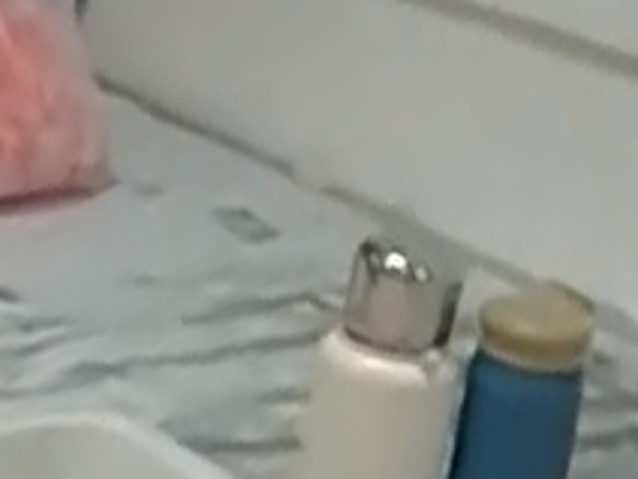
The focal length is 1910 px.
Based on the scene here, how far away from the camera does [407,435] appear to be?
109.1cm

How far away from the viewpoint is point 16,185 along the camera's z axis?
1.66 meters

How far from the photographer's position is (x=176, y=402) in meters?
1.28

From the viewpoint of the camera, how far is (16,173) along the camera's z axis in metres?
1.64

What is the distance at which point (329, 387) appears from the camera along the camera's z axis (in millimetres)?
1130

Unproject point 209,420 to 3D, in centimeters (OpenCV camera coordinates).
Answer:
(-7.1, 11.8, 123.7)

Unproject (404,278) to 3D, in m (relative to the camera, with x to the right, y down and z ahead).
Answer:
(0.048, 0.022, 1.067)

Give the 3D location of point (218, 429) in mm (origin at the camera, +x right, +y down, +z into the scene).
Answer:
(-66, 124, 1241)

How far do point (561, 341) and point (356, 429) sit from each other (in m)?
0.13

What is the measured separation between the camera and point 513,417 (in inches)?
42.78

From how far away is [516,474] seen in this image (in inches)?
43.27

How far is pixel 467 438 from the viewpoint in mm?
1090

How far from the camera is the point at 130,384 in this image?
1.27 m
